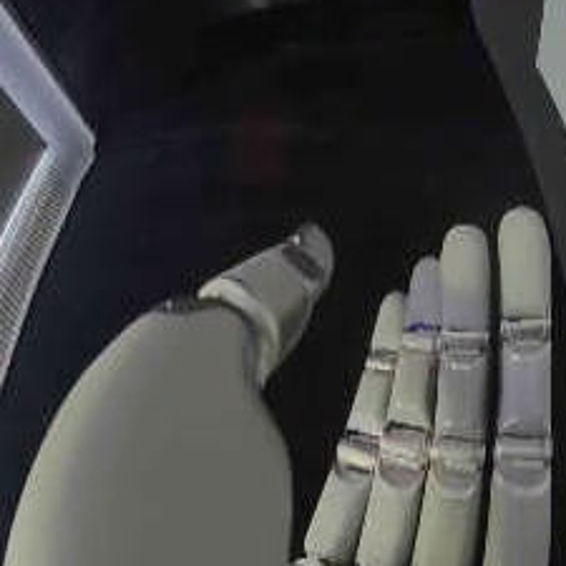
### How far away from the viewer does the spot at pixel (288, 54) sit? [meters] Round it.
1.37

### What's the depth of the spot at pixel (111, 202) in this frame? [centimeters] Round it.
130

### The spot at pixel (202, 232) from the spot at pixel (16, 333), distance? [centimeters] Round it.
82

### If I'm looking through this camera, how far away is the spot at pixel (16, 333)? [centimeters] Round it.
108

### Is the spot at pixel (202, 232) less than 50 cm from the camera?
no

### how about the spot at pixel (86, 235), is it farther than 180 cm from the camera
no

